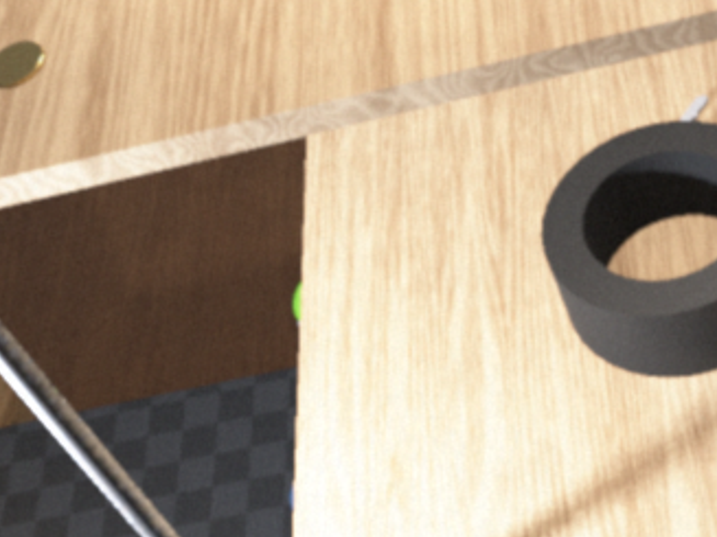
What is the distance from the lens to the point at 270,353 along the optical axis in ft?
7.704

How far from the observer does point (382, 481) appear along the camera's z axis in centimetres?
75.0

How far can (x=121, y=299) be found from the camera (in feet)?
8.254

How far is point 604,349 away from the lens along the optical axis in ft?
2.427
